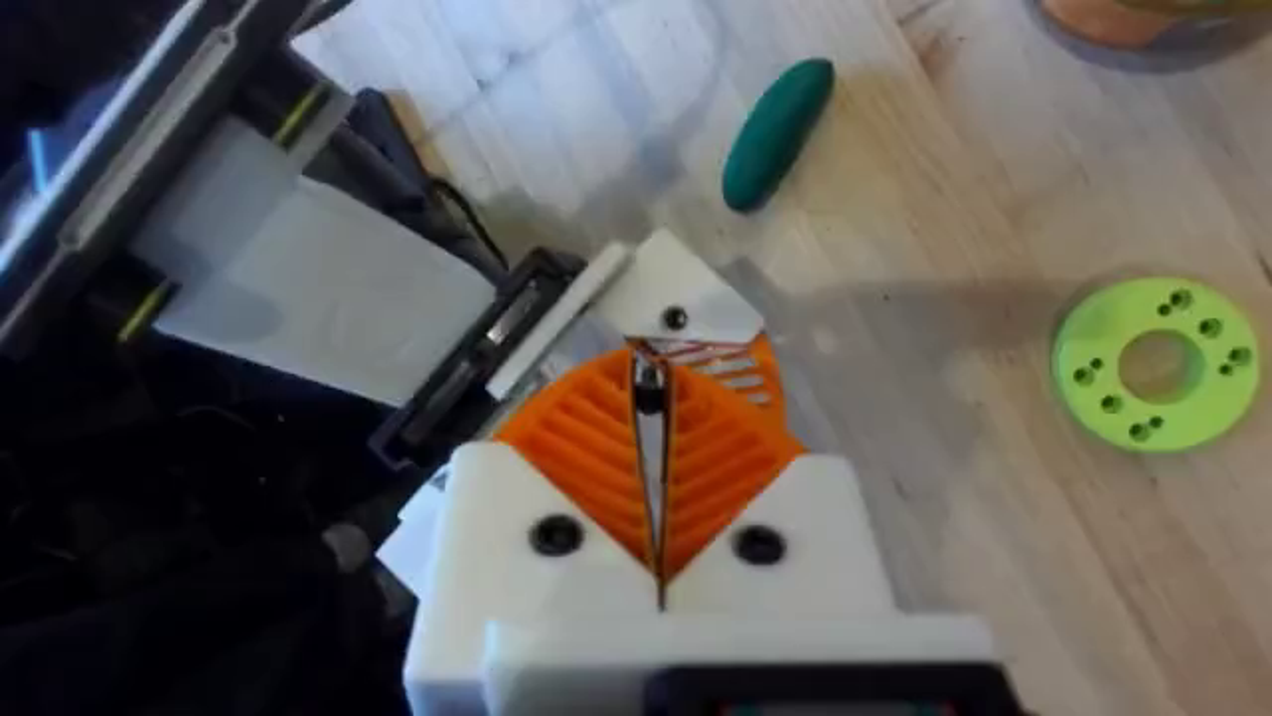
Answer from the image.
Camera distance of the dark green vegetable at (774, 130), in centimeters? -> About 38.5 cm.
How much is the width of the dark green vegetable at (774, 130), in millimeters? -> About 35 mm.
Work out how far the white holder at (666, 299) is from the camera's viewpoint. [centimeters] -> About 25.8 cm.
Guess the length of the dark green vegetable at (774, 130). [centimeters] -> About 8.9 cm.
